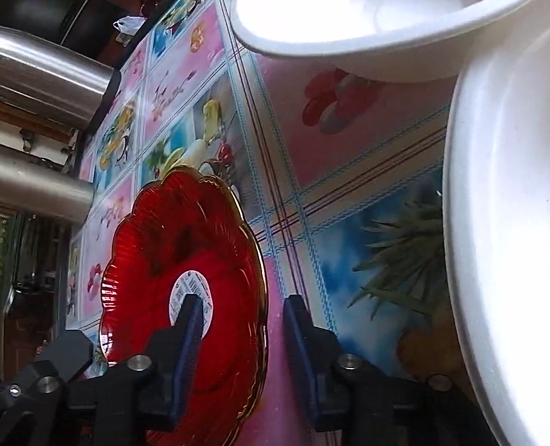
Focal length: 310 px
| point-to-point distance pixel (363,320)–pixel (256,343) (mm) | 52 |
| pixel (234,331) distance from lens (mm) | 143 |
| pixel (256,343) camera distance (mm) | 133 |
